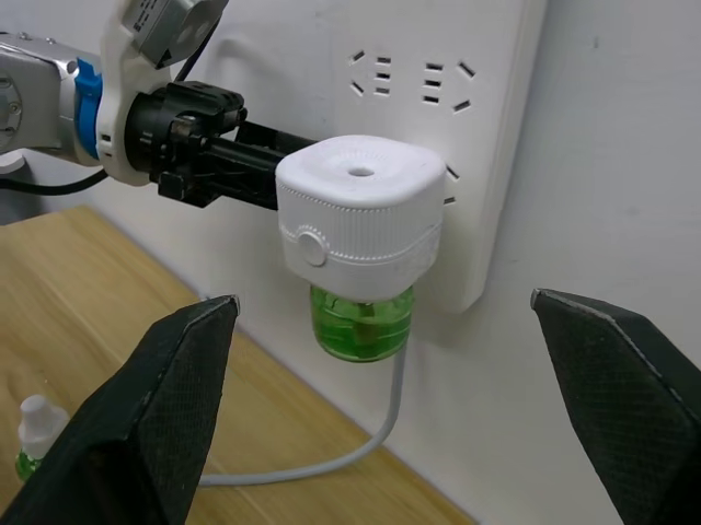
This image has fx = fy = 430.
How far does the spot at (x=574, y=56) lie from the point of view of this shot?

15.6 cm.

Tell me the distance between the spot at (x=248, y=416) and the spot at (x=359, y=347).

21.0 cm.

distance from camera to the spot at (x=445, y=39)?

15.6 cm.

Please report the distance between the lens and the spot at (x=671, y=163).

15.2 cm.

